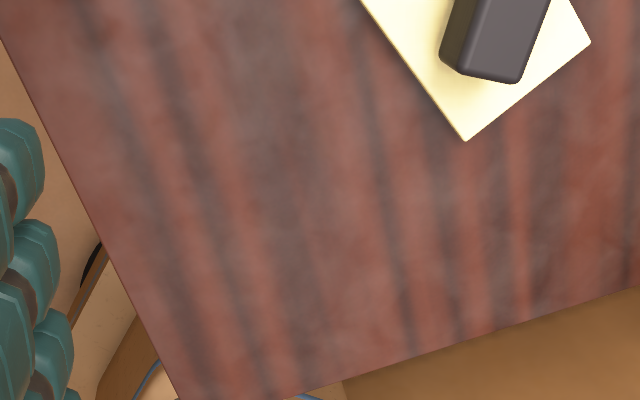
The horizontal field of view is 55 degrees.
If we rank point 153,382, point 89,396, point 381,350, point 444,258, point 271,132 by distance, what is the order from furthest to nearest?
point 89,396
point 153,382
point 381,350
point 444,258
point 271,132

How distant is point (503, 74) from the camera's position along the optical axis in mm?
345

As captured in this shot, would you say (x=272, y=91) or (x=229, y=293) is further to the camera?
(x=229, y=293)

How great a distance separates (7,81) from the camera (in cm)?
106.4

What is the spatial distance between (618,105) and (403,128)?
0.506 feet

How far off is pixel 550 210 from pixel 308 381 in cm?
22.7

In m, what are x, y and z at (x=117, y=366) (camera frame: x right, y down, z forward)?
(-0.347, 0.285, 1.051)

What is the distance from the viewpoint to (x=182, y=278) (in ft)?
1.384

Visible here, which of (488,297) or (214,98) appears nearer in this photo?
(214,98)

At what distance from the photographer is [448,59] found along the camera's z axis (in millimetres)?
353

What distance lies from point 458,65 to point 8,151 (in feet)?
0.846

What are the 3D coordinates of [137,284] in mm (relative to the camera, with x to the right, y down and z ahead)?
(-124, 57, 417)

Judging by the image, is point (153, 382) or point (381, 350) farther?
point (153, 382)

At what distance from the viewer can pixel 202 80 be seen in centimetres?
36.3

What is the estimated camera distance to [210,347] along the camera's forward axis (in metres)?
0.453

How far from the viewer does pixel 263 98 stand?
1.231 ft

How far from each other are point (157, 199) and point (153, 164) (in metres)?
0.024

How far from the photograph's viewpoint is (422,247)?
0.447 m

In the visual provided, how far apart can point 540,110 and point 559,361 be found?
1150 millimetres

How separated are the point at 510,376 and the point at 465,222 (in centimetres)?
108.2

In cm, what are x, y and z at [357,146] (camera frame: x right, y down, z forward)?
(2.5, -3.5, 40.1)

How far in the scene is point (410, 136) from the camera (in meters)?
0.405

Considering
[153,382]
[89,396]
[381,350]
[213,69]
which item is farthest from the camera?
[89,396]
